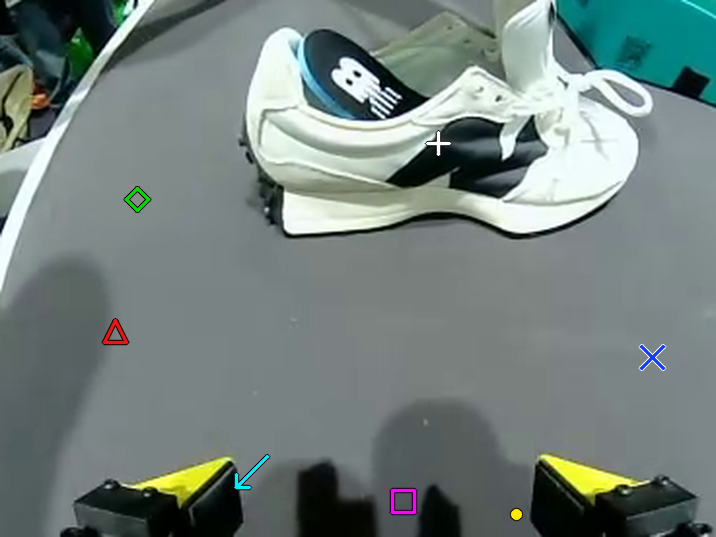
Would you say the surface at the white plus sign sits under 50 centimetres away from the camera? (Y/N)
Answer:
Y
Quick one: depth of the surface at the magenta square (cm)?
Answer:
19.5 centimetres
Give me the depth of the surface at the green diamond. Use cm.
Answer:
30.0 centimetres
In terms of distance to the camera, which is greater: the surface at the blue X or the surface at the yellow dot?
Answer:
the surface at the blue X
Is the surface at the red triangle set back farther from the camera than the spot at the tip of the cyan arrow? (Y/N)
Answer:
Y
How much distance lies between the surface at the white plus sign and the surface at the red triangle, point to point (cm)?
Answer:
23.6 centimetres
